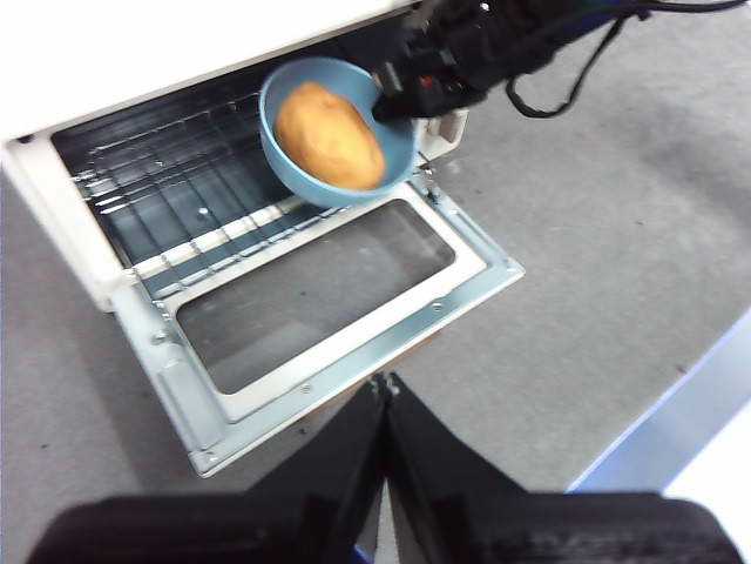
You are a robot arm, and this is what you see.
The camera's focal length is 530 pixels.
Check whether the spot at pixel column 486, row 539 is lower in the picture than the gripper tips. Yes.
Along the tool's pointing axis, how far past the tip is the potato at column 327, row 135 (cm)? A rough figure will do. Around 31 centimetres.
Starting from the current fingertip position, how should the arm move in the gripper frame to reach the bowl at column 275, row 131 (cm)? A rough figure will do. Left: 9 centimetres / up: 4 centimetres / forward: 32 centimetres.
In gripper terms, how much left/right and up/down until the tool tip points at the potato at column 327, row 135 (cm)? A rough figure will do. Left: 4 centimetres / up: 3 centimetres.
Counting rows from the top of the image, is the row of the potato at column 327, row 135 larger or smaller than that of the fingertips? Smaller.
